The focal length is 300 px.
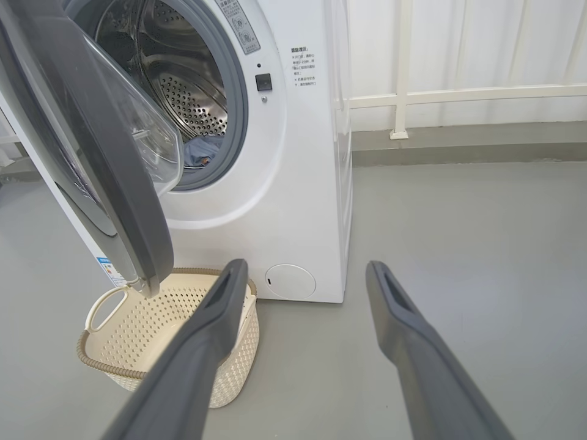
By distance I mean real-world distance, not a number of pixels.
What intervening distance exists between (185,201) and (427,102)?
0.962 m

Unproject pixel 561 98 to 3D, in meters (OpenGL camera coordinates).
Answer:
(1.012, 0.462, -1.086)

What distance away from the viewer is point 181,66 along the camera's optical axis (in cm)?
71.2

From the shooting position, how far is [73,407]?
531mm

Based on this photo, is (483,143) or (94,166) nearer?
(94,166)

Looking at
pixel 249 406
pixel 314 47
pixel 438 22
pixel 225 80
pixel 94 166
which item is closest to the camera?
pixel 94 166

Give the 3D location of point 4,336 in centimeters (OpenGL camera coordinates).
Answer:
(-70.4, -28.4, -70.7)

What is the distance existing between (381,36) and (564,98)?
0.739 meters

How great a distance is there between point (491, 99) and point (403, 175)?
16.86 inches

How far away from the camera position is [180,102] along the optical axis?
2.543 ft

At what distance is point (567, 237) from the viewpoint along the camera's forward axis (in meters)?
0.706

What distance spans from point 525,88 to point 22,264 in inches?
71.84

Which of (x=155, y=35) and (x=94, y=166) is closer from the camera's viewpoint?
(x=94, y=166)

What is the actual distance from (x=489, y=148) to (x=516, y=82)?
0.854 ft

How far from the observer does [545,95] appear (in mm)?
1029

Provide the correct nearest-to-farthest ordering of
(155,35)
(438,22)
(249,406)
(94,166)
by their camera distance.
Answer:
(94,166) → (249,406) → (155,35) → (438,22)

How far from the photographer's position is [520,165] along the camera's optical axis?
1041mm

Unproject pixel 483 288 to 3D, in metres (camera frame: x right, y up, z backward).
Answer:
(0.399, -0.144, -0.621)

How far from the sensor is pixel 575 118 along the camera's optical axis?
1.112 meters

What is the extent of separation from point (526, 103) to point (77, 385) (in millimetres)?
1616

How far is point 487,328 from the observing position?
1.782 ft

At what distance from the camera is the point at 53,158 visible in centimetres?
50.5

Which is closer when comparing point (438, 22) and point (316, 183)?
point (316, 183)
